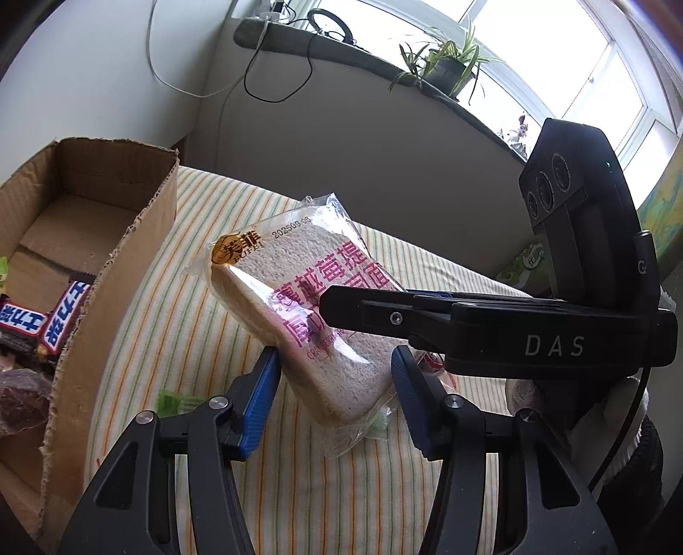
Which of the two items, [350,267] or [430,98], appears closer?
[350,267]

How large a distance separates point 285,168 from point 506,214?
2.192 ft

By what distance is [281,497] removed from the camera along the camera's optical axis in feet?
0.36

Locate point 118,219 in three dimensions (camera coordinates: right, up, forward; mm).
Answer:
(-185, 55, 162)

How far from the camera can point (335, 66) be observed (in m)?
0.42

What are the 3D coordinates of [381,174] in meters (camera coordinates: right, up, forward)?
(0.116, 0.277, 0.619)

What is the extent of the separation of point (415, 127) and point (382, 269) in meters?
0.55

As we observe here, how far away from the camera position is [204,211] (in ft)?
0.70

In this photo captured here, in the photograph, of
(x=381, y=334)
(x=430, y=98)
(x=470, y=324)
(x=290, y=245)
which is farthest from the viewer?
(x=430, y=98)

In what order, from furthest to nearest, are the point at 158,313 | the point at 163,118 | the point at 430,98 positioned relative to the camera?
the point at 430,98 → the point at 163,118 → the point at 158,313

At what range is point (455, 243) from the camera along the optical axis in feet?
2.54

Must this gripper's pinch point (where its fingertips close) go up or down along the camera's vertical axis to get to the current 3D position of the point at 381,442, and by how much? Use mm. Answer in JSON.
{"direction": "down", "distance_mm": 75}

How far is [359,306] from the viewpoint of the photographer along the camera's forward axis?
101 mm

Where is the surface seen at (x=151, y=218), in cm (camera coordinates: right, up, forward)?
(-11.1, 3.9, 12.7)

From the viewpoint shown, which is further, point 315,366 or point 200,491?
point 315,366

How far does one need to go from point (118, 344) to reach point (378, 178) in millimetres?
640

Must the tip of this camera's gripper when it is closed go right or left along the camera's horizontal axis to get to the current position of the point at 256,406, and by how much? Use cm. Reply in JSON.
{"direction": "left", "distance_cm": 2.6}

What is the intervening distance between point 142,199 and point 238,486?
0.22 meters

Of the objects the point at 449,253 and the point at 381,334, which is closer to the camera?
the point at 381,334

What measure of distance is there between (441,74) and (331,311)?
0.64 meters

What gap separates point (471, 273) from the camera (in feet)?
1.12

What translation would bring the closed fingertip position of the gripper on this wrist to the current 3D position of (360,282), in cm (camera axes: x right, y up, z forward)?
(1.2, 3.6, 0.0)

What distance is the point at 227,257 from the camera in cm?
11.0

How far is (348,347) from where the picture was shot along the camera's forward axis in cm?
11.9

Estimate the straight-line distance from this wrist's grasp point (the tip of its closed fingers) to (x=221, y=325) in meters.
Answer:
0.08

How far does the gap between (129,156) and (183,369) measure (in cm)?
17.3

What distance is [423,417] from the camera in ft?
0.23
